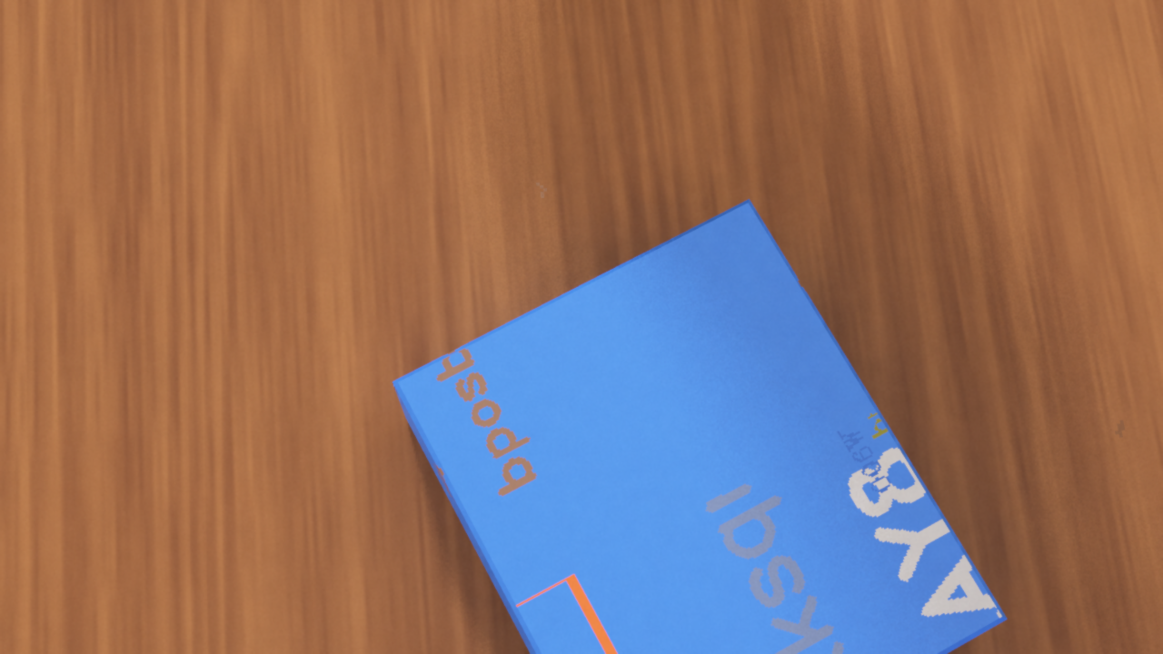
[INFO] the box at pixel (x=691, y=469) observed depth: 30 cm.
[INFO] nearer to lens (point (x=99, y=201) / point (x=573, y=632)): Point (x=573, y=632).
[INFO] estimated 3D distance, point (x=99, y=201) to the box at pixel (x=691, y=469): 13 cm.
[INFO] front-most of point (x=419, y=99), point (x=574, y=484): Point (x=574, y=484).
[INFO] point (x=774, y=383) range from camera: 30 cm.
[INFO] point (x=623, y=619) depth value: 29 cm.
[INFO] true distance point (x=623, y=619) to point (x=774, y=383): 5 cm.
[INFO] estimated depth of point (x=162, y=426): 33 cm.
